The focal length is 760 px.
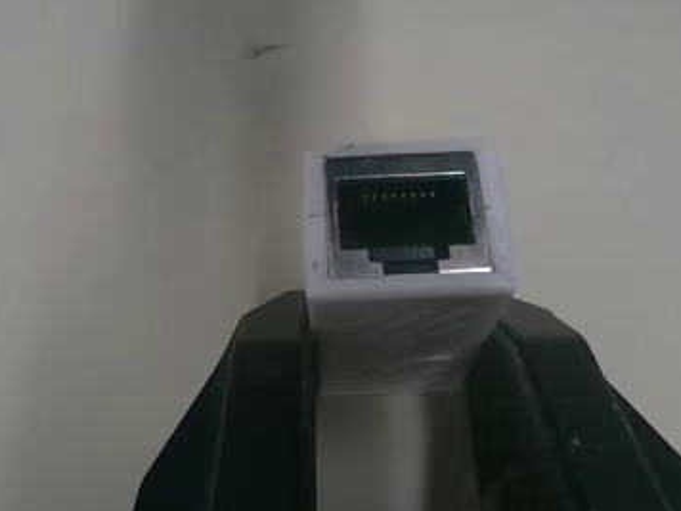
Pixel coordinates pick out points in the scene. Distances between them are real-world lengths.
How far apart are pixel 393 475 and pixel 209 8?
0.091 metres

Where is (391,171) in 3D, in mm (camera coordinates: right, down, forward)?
(5, -9, 80)

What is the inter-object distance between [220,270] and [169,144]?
27 millimetres

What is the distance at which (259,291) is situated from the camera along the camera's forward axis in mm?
107

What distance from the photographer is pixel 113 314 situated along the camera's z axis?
0.354ft

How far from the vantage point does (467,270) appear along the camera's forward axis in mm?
77

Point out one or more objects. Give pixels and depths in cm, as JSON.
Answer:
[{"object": "white coupler", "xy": [408, 261], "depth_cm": 7.8}]

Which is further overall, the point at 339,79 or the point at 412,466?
the point at 339,79

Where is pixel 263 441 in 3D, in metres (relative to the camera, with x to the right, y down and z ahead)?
(-0.007, 0.016, 0.067)

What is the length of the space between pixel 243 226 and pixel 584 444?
64 mm

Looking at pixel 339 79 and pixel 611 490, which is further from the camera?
pixel 339 79

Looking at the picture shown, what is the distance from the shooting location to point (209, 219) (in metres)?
0.116

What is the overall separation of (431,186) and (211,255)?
1.71 inches

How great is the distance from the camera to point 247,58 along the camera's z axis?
0.132m

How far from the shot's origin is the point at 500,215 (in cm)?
8.0

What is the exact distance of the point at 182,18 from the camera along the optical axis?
13.7cm

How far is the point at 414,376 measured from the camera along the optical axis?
0.094m

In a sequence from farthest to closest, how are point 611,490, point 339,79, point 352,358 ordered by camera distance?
point 339,79
point 352,358
point 611,490
